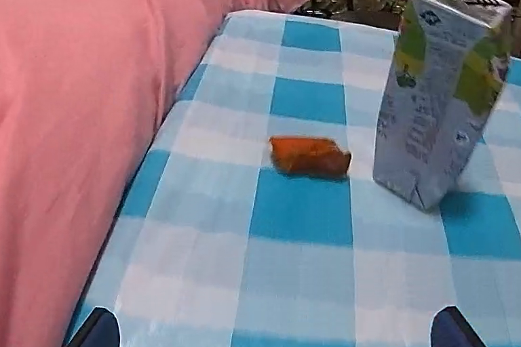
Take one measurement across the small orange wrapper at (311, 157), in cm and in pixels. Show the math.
True size ≈ 4.7 cm
Opposite edges: (270, 154), (350, 160)
Size in pixels = √((350 - 270)² + (160 - 154)²) = 80 px
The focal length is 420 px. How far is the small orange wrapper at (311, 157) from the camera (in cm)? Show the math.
Distance = focal length · true size / size in pixels = 420 · 4.7 / 80 = 24.7 cm
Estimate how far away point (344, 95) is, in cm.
31.2
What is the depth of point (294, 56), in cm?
34.7
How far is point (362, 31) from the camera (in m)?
0.399
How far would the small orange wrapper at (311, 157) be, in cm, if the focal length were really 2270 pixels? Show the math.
Distance = focal length · true size / size in pixels = 2270 · 4.7 / 80 = 133.4 cm
